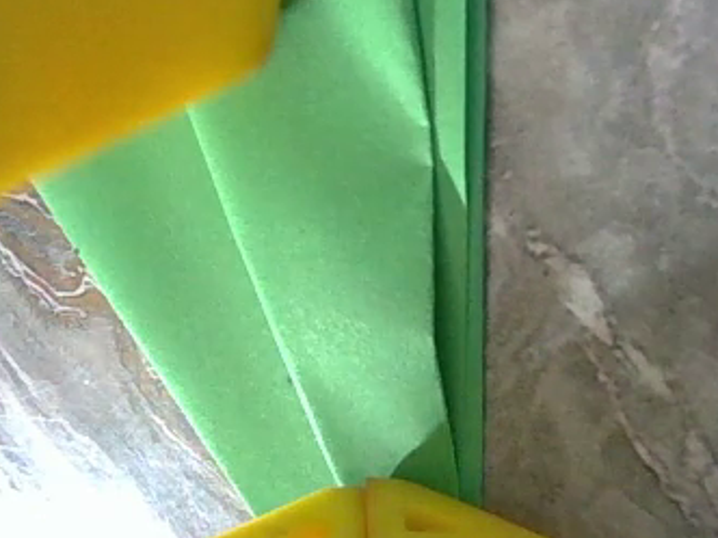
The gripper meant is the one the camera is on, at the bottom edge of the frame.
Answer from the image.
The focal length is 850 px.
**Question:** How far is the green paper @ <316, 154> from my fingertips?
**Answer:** About 0.043m.

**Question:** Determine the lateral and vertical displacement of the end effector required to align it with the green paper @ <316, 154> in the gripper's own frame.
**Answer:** 0.005m to the left / 0.042m up.

